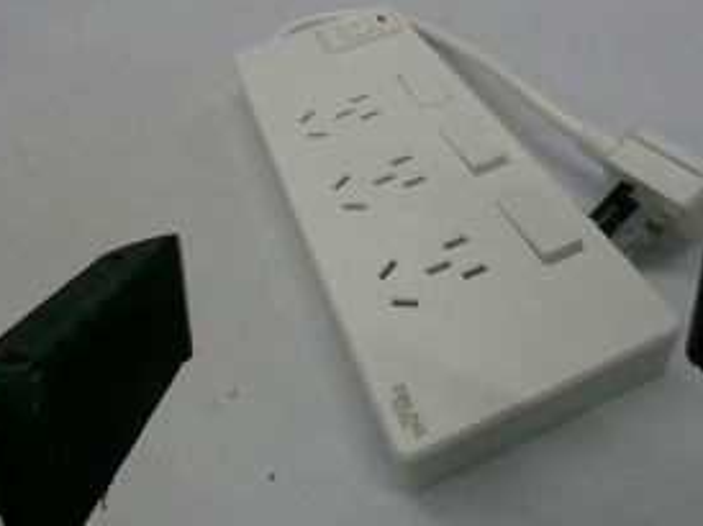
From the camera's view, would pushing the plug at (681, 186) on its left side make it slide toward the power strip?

No

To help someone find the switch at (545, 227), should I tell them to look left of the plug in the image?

Yes

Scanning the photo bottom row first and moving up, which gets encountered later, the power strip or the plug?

The plug

